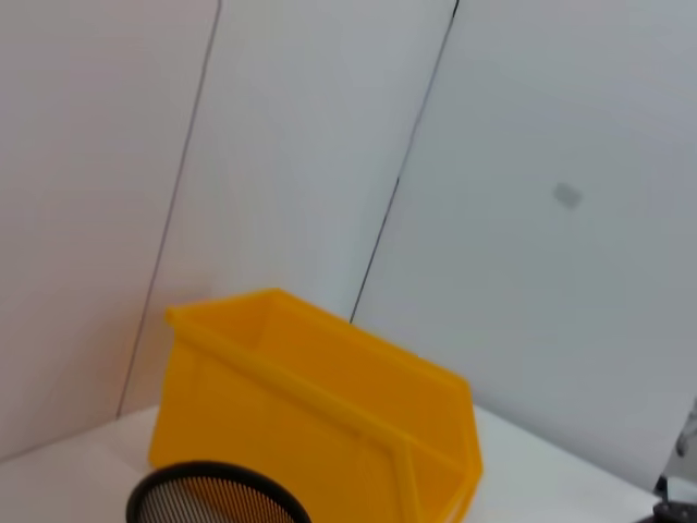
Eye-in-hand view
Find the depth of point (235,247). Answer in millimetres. 573 millimetres
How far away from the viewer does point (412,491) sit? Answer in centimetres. 37.7 centimetres
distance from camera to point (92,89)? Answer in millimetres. 387 millimetres
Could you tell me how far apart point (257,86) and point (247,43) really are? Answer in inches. 1.5 inches
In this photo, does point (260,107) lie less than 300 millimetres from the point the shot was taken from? no
